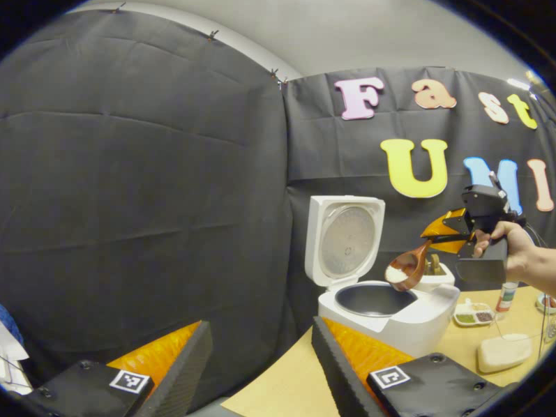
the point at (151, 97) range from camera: 635 mm
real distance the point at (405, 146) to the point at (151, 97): 1146 mm
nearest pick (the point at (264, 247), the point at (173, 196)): the point at (173, 196)
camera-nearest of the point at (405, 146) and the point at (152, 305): the point at (152, 305)
